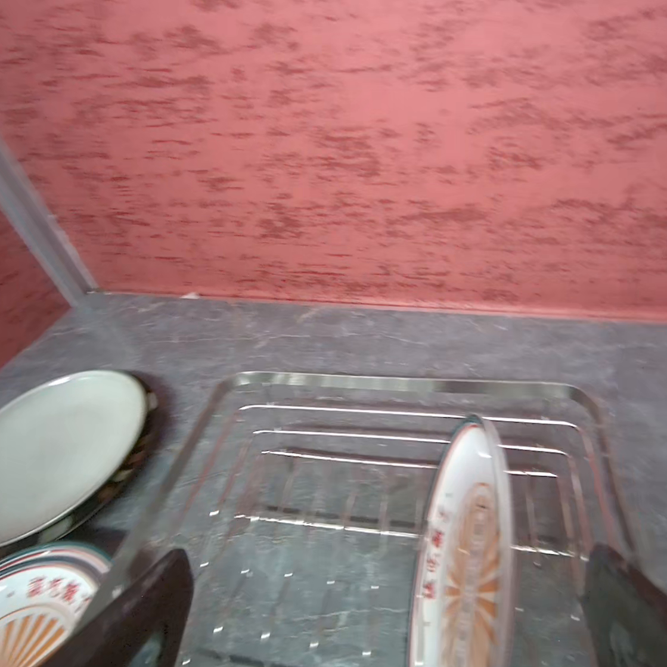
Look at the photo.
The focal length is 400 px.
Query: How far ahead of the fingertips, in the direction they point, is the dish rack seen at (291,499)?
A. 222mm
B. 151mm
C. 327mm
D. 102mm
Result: A. 222mm
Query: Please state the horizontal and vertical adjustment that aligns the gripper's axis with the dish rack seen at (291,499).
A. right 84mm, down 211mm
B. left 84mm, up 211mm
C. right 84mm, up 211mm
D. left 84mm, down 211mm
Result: D. left 84mm, down 211mm
